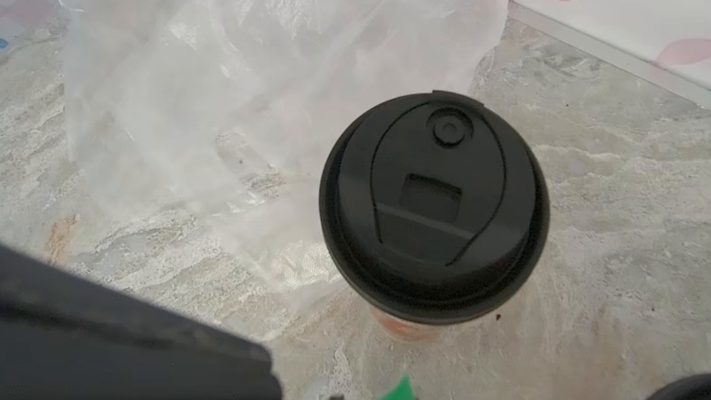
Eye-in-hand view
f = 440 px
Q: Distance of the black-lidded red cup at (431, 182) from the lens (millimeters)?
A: 170
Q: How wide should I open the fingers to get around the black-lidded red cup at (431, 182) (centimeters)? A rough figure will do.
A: 9
